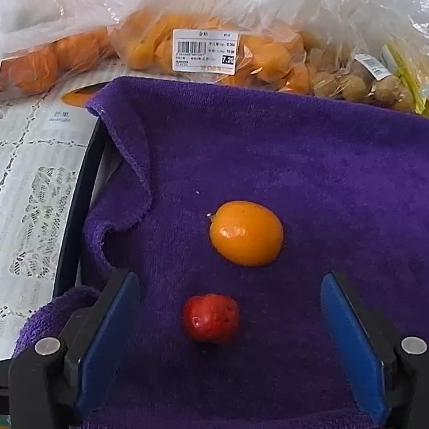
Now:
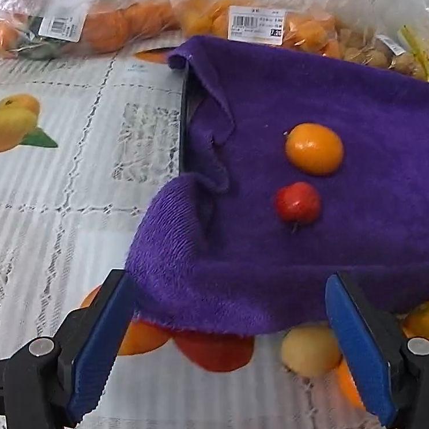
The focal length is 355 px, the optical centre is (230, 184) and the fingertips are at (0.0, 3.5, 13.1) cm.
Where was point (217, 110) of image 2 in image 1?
[133, 178]
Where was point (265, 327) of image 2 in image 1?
out of view
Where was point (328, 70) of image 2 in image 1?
[286, 109]
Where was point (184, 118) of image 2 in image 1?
[87, 197]
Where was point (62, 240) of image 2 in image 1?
out of view
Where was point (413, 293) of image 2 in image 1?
out of view
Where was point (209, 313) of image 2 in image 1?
out of view
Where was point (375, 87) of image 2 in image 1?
[347, 125]
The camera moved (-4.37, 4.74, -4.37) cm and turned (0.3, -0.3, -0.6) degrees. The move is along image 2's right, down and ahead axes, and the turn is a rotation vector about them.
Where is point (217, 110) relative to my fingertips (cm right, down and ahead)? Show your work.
Match in image 1: (133, 178)
Lens distortion: small
Corrected for the turn = (133, 178) rotated by (-0.3, 0.3, 0.6) degrees = (135, 179)
Parallax in x = 135 − 217 = -82 px
Pixels from centre = 135 − 230 = -95 px
Depth = (focal length × move right − pixels from centre × move ahead) / parallax = (355 × (-4.37) − (-95) × (-4.37)) / (-82) = (-1551.35 − 415.15) / (-82) = -1966.5 / (-82) = 24.0 cm
Right of the camera = (x − centre x) × depth / focal length = (217 − 230) × 24.0 / 355 = -0.9 cm
Down from the camera = (y − centre y) × depth / focal length = (110 − 184) × 24.0 / 355 = -5.0 cm
Offset = (right, down, depth) − fingertips = (-0.9, -5.0, 24.0) − (0.0, 3.5, 13.1) = (-0.9, -8.5, 10.9) cm
Between the fingers? no
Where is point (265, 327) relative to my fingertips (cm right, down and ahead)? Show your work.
Match in image 1: out of view, so can't triangulate
Estimated depth ≈ 14.2 cm
Right of the camera ≈ 1.5 cm
Down from the camera ≈ 6.1 cm
Offset = (right, down, depth) − fingertips = (1.5, 6.1, 14.2) − (0.0, 3.5, 13.1) = (1.5, 2.6, 1.1) cm
Between the fingers? no
